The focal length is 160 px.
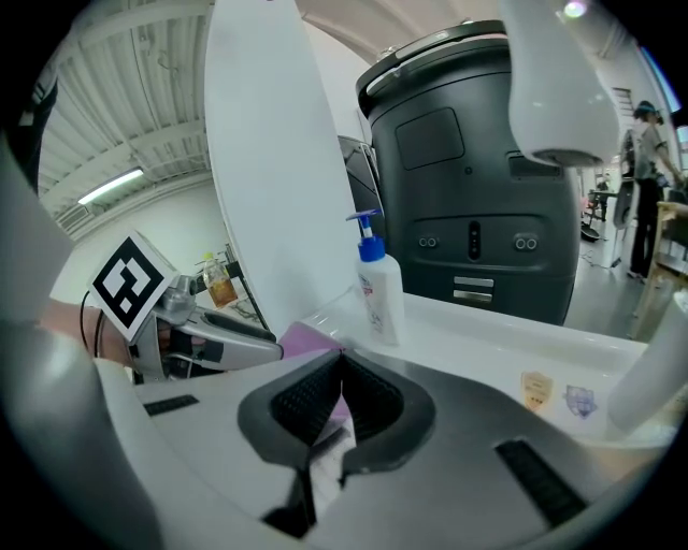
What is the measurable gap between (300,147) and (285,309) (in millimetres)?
285

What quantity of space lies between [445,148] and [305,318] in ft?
1.512

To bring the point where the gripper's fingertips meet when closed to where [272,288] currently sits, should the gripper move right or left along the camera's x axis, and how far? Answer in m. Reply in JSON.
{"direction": "left", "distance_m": 0.108}

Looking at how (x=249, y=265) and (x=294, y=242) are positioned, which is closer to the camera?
(x=249, y=265)

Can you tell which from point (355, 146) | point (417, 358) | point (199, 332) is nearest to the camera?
point (199, 332)

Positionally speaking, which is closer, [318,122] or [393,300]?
[393,300]

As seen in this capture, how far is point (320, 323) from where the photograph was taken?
0.269m

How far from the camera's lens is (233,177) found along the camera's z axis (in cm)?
18.5

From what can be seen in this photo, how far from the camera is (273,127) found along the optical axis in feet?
0.663

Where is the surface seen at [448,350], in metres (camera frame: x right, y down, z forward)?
(0.121, 0.092, 0.159)

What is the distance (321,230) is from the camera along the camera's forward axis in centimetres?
29.0

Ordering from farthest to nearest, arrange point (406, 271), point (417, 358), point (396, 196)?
point (406, 271)
point (396, 196)
point (417, 358)

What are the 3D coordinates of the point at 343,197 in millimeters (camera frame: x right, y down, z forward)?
(-2, -152, 311)

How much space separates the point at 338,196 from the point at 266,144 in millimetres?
159

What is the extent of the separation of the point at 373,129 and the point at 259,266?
1.652 ft

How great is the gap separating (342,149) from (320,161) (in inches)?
19.23

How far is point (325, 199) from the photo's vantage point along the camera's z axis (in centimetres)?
28.5

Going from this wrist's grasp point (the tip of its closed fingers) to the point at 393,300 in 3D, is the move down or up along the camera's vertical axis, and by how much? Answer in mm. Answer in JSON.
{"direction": "up", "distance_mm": 22}

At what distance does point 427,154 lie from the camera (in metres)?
0.305

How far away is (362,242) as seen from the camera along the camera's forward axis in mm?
181

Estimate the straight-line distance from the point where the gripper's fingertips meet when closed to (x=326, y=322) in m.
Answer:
0.170

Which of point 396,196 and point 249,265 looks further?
point 396,196

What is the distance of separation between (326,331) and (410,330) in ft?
0.424

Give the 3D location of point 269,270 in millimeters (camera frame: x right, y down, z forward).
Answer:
(-117, -3, 239)

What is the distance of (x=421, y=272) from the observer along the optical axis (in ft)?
1.440

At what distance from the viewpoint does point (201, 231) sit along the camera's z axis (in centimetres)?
248.1

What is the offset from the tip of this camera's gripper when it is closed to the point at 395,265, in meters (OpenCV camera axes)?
(0.059, -0.060, 0.057)
